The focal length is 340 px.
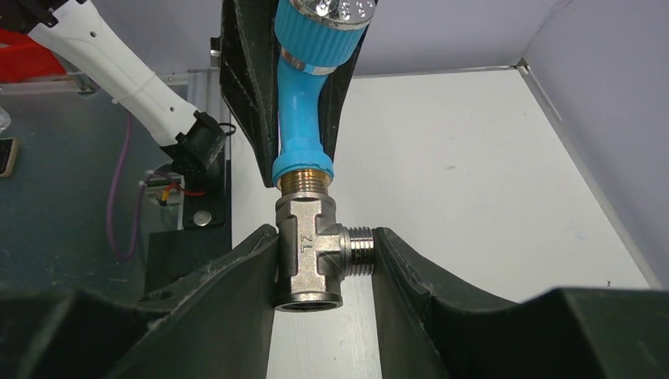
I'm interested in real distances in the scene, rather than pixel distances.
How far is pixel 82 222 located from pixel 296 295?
61.6cm

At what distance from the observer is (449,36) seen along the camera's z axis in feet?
2.61

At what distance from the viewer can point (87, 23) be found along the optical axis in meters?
0.39

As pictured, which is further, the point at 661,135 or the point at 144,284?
the point at 661,135

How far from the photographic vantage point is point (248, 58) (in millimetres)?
162

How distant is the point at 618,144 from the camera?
650 mm

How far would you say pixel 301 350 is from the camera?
0.50 m

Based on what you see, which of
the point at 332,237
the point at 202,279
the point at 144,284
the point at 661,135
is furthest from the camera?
the point at 661,135

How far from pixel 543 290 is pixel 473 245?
0.428 ft

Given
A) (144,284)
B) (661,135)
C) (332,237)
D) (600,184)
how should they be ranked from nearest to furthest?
1. (332,237)
2. (144,284)
3. (661,135)
4. (600,184)

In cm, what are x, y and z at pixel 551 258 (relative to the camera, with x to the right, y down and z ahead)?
(38.9, 12.5, 59.6)

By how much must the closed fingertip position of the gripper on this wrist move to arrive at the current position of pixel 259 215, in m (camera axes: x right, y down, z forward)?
(-0.124, 0.030, 0.452)

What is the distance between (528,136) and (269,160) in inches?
28.84

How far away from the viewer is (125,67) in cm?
42.6

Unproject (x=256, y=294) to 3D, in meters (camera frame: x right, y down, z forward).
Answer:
(-0.022, 0.031, 0.099)

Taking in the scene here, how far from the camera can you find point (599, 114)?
686mm

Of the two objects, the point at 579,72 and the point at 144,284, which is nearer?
the point at 144,284

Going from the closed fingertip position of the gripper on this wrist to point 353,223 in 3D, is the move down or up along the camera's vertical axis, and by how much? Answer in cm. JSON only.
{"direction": "down", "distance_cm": 4.5}

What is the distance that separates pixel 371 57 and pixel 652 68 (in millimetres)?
525

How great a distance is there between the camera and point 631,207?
0.64m

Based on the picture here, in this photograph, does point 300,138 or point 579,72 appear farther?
point 579,72

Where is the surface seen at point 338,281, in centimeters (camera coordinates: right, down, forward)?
(0.3, 3.5, 12.7)

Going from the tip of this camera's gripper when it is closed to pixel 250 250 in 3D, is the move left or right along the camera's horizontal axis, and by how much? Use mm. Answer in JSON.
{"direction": "left", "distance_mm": 23}

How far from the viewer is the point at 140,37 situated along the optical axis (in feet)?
2.24

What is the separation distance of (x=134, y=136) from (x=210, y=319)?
72.3 cm

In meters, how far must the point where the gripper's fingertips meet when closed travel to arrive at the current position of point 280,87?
0.07

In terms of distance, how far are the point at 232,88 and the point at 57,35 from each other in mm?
320
